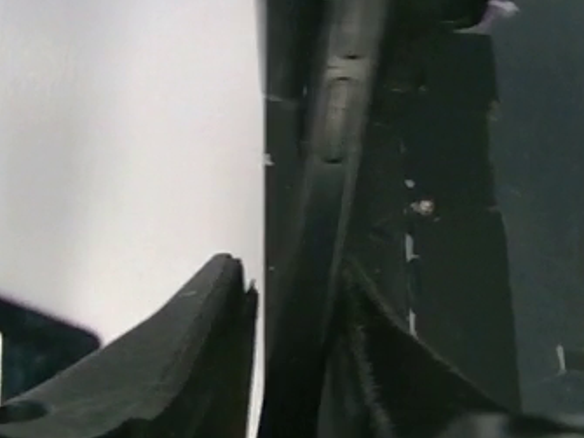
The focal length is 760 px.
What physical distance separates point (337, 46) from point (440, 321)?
0.389 meters

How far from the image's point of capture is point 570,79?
55.1 centimetres

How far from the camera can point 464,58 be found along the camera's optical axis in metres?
0.534

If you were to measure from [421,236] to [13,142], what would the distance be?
0.261m

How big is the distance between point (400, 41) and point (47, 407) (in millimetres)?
88

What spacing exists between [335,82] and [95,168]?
376 millimetres

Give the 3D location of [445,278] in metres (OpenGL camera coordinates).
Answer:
(0.099, -0.038, -0.488)

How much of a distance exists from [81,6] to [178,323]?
43.1 cm

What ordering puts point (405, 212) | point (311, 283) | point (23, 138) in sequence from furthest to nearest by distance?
1. point (405, 212)
2. point (23, 138)
3. point (311, 283)

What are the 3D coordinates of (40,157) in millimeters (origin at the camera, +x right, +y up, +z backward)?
(-151, 37, -459)

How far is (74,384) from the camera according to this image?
0.085 metres

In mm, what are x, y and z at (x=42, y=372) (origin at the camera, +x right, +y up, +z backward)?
(-137, -84, -423)

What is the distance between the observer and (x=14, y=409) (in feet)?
0.252

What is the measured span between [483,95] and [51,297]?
0.318 meters

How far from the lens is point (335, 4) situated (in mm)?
112

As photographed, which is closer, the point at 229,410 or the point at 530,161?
the point at 229,410

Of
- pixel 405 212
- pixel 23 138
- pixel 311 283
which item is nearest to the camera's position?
pixel 311 283

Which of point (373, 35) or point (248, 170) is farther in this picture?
point (248, 170)

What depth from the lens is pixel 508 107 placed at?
0.533 m

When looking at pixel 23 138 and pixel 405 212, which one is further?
pixel 405 212

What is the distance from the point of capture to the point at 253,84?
1.641ft

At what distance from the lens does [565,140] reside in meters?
0.536

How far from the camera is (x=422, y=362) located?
3.55 inches
